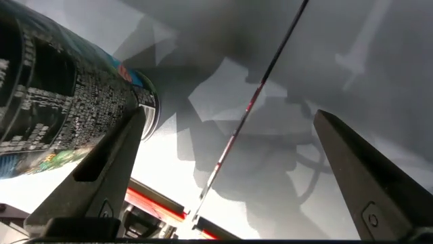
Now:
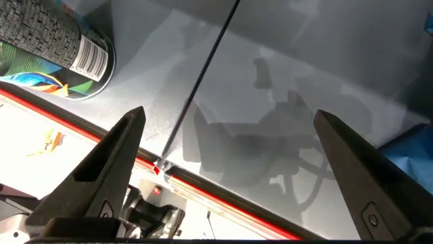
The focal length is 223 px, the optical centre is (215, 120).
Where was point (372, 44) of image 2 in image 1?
[421, 105]
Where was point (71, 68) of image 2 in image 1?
hidden
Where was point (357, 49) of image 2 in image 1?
[405, 109]
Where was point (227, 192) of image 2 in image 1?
out of view
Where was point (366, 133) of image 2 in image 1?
hidden
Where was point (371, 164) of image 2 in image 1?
on the gripper
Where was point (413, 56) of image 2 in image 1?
out of view
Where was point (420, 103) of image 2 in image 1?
out of view
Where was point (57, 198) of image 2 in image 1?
on the gripper
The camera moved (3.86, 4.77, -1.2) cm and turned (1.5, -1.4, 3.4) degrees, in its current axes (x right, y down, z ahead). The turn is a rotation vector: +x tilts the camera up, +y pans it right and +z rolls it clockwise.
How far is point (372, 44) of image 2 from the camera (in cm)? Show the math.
Same point in image 1: (421, 105)
Lens distortion: small
Corrected for the turn = (421, 105) rotated by (-1.5, 1.4, -3.4) degrees = (430, 98)
Shift in x = 430 − 372 = 58 px
Pixels from centre = 430 − 215 = 215 px
Depth = (focal length × move right − pixels from centre × move ahead) / shift = (223 × 3.86 − 215 × (-1.2)) / 58 = (860.78 − (-258)) / 58 = 1118.78 / 58 = 19.3 cm
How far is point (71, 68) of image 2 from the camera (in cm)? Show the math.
Same point in image 1: hidden, so can't triangulate
Depth by eye ≈ 15.9 cm
